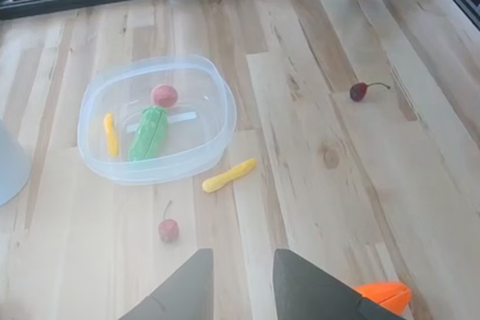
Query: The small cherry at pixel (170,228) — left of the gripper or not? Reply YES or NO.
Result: YES.
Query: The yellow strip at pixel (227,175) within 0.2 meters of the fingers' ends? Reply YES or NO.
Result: NO.
